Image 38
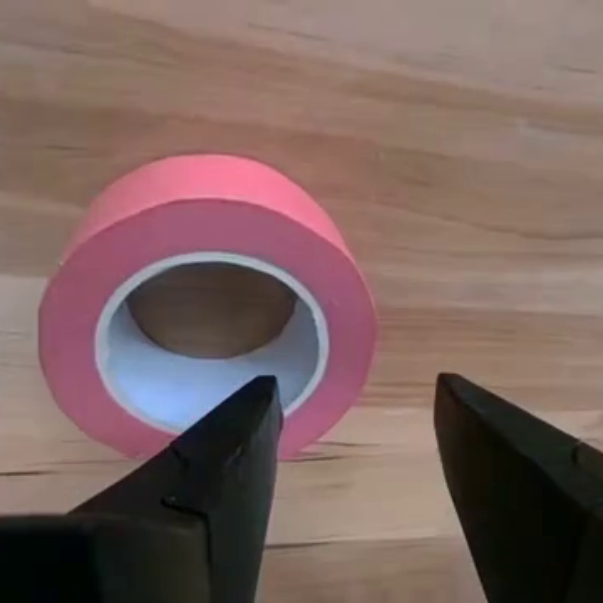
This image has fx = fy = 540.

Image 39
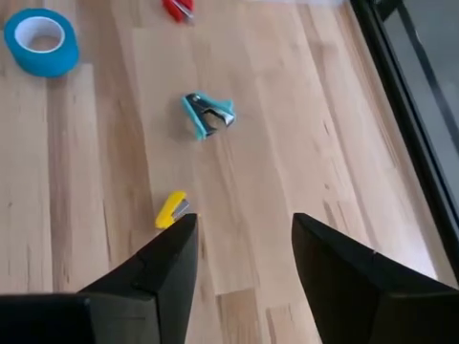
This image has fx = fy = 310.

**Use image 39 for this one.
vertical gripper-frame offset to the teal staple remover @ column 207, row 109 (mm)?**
Move 4 millimeters up.

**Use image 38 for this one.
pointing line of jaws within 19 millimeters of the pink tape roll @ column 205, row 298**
No.

